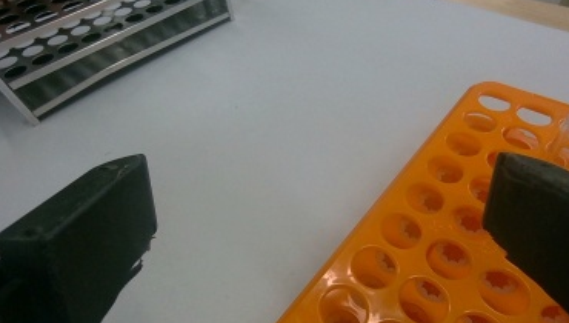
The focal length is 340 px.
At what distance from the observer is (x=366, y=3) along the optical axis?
15.91 inches

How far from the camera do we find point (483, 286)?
0.130 metres

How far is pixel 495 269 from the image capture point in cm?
13.3

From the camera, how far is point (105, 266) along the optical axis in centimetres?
6.6

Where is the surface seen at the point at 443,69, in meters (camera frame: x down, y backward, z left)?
(-0.083, -0.301, -0.146)

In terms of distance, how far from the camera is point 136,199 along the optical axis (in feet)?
0.250

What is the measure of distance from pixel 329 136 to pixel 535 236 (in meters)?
0.197

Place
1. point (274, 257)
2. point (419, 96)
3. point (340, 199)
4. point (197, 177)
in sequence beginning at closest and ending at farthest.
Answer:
point (274, 257), point (340, 199), point (197, 177), point (419, 96)

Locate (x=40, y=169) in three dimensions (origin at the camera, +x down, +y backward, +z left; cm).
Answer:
(0.7, -27.5, 19.7)

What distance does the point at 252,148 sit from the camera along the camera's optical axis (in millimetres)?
264

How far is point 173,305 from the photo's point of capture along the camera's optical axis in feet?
0.618

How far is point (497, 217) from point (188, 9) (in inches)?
15.01

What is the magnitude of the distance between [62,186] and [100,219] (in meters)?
0.237

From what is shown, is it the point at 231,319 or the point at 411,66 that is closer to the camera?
the point at 231,319

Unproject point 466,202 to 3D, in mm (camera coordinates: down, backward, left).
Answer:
(19, -154, -86)

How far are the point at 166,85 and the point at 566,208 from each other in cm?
33.2

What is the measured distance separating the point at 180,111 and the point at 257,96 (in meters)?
0.070

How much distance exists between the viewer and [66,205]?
0.062 m

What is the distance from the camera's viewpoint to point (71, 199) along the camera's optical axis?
0.064m

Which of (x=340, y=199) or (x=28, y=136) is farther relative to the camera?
(x=28, y=136)

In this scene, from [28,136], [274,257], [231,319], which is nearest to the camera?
[231,319]

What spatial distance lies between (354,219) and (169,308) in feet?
0.394

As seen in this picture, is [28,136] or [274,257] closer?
[274,257]
